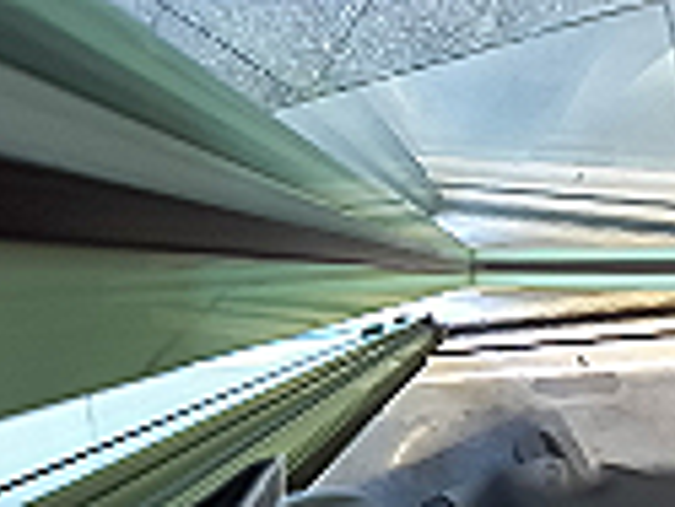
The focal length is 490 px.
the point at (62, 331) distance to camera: 17.7 centimeters
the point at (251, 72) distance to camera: 122.6 centimeters
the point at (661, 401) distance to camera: 85.9 centimeters
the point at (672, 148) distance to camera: 88.5 centimeters
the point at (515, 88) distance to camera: 100.7 centimeters
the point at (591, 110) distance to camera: 94.2 centimeters
